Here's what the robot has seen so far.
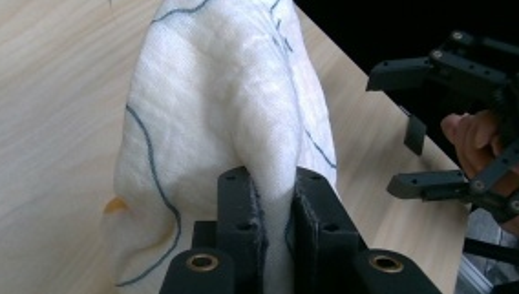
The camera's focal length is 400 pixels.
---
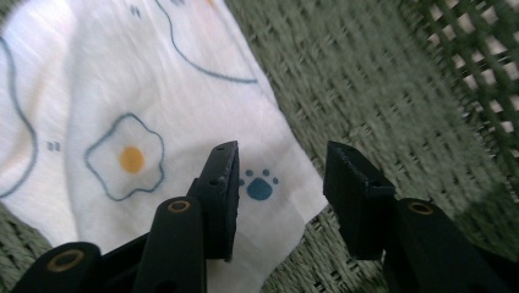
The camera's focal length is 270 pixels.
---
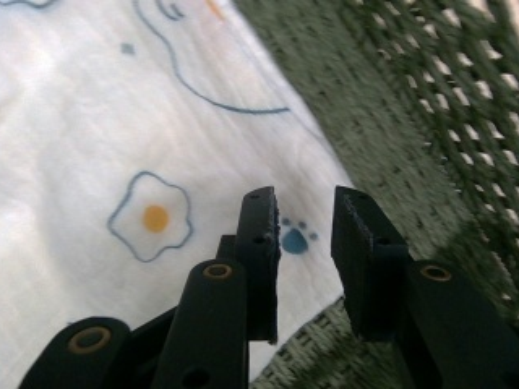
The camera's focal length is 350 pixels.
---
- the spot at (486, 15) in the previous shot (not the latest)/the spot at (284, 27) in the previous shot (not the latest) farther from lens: the spot at (284, 27) in the previous shot (not the latest)
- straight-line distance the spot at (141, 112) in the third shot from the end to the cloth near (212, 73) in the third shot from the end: 1.0 inches
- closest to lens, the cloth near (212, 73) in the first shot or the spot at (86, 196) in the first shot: the cloth near (212, 73) in the first shot
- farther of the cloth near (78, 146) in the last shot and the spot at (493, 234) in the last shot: the spot at (493, 234) in the last shot
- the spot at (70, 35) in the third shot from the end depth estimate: 9.5 inches
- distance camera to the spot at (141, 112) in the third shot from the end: 4.7 inches
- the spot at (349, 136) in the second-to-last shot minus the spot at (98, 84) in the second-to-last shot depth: 1.0 inches
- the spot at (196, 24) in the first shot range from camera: 4.8 inches
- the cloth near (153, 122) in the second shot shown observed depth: 4.9 inches
